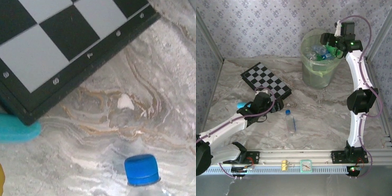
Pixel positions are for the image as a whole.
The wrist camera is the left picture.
**Question:** How does the arm need to move the fingertips, in the gripper frame, to reach the checkered board seen at (37,26)?
**Answer:** left 56 millimetres, up 49 millimetres, forward 106 millimetres

